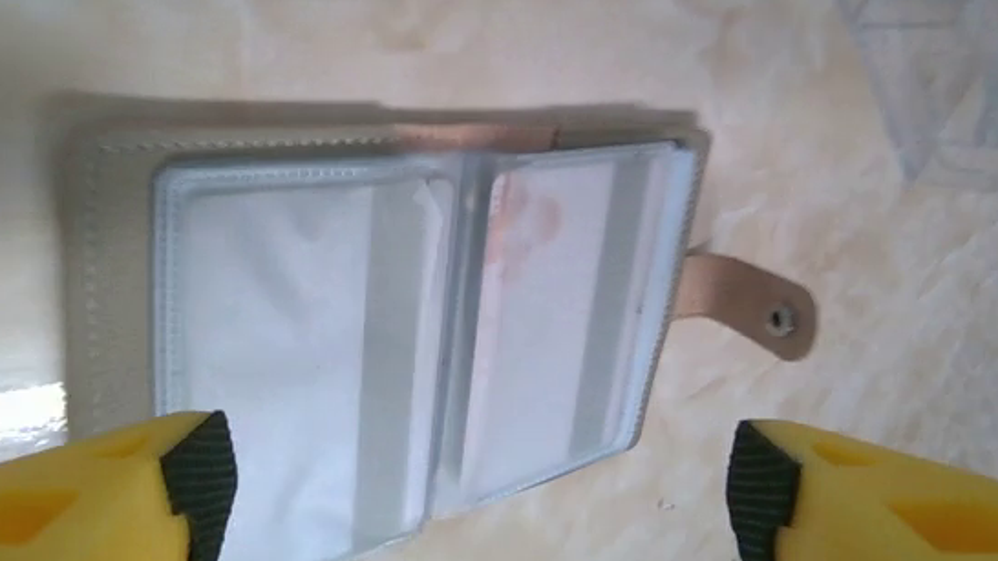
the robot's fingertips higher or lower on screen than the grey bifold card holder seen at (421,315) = Lower
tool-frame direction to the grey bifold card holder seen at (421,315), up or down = Down
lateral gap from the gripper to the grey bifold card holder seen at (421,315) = Left 1.3 cm
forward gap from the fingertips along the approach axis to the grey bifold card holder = 5.8 cm
